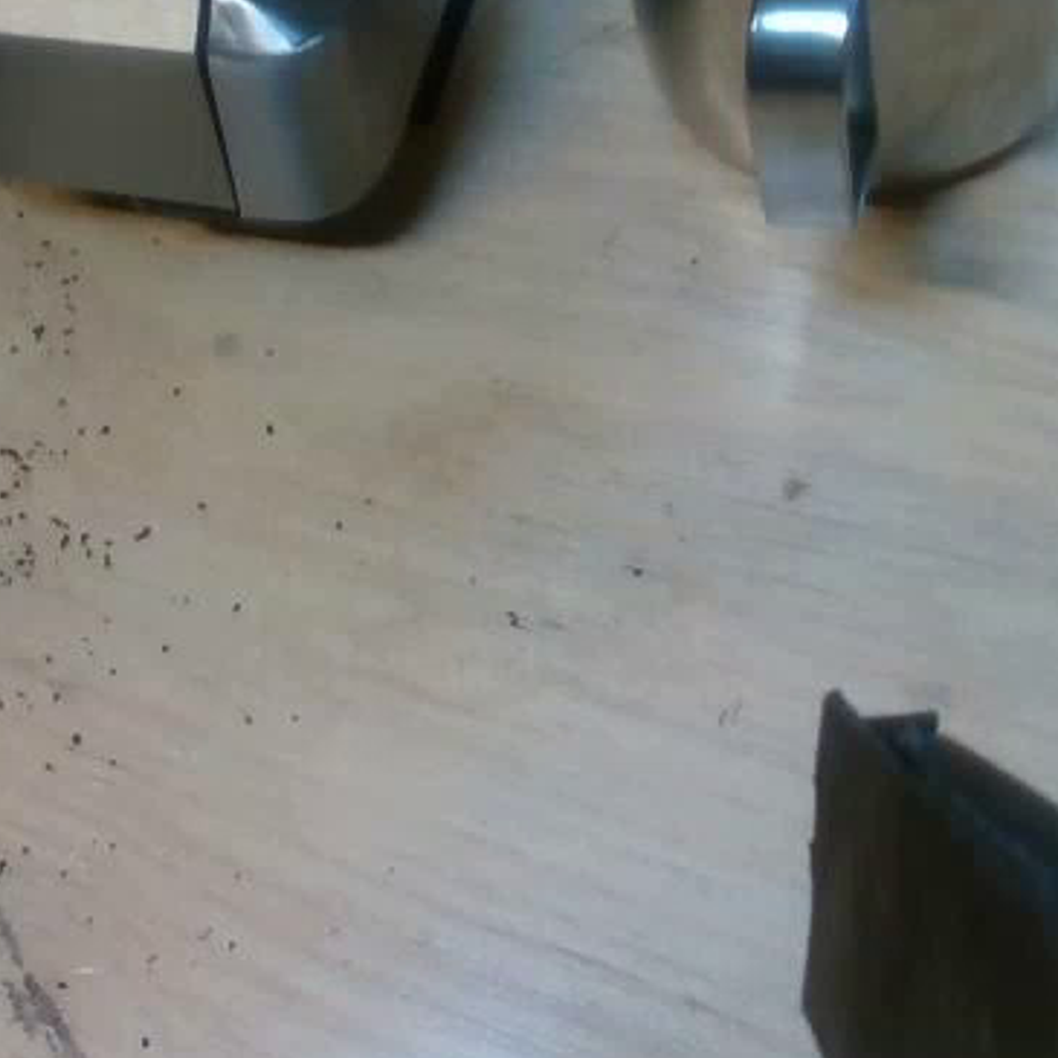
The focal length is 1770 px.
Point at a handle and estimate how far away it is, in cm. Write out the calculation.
Location: (807, 47)
Endpoints: (752, 11), (865, 13)
Apparent size = sqrt((865 - 752)^2 + (13 - 11)^2) = 113 px
Physical size ≈ 1.4 cm
Depth = focal length * physical size / apparent size = 1770 * 1.4 / 113 = 21.9 cm
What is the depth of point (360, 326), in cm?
31.9
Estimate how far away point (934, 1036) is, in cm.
9.6
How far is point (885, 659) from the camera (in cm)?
26.8
